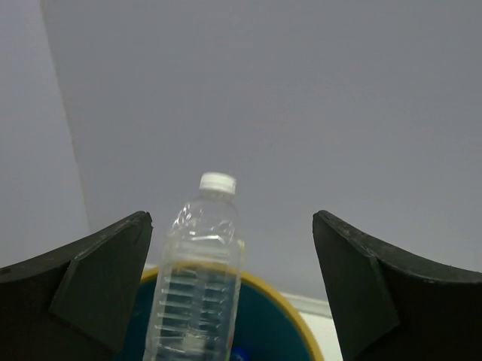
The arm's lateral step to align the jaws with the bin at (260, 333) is 26 mm to the right.
